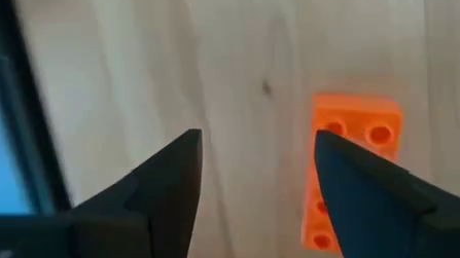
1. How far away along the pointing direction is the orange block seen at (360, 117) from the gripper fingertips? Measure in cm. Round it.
About 2 centimeters.
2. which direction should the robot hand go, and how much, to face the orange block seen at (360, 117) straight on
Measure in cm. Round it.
Move 4 centimeters to the right and 0 centimeters up.
